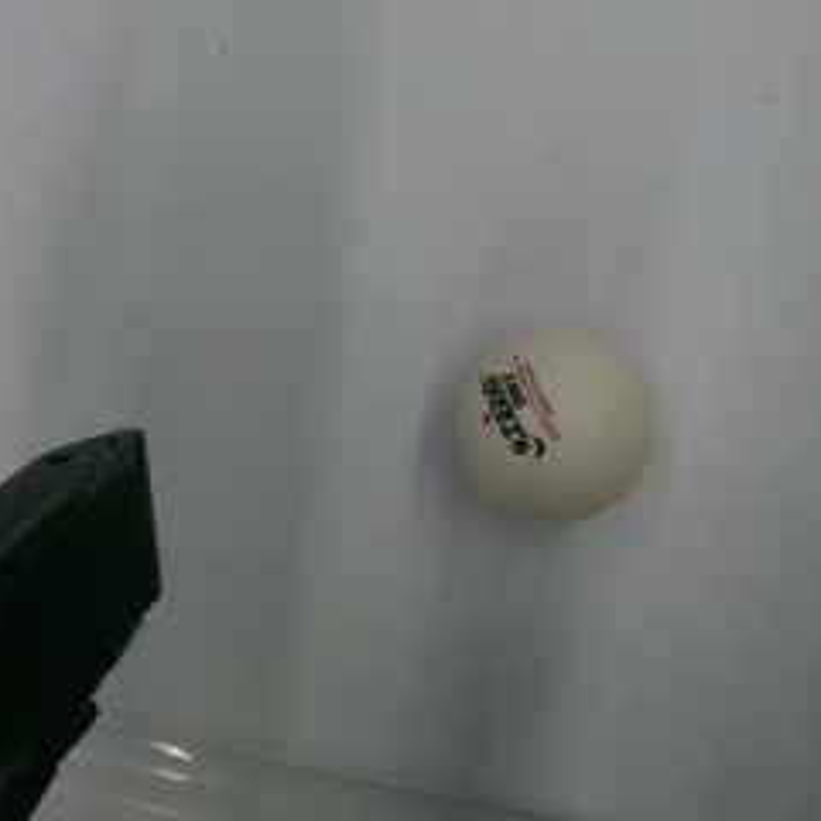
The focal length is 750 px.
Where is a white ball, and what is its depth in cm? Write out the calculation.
Pixel: (555, 405)
Edges: (460, 425), (655, 425)
Size in the image = 655 - 460 = 195 px
Real size: about 3.9 cm
Depth = focal length * real size / size in the image = 750 * 3.9 / 195 = 15.0 cm
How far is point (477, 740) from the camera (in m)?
0.19
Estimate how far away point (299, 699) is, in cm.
19.4
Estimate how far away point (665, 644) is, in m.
0.18
